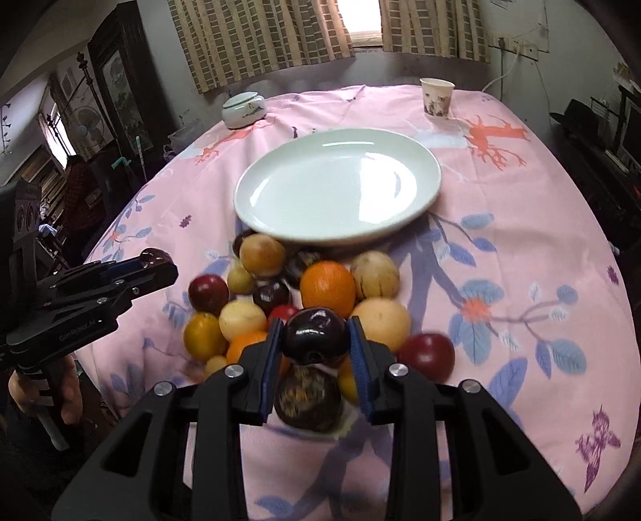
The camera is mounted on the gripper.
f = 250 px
the orange at (327, 287) behind the spot at (263, 377) (depth)	96 mm
the dark purple plum at (315, 333) camera distance	107 mm
depth at the spot at (119, 375)	176 mm
the spot at (300, 118)–the dark purple plum at (315, 333) distance	577 mm
viewer distance to the spot at (300, 118)	535 mm
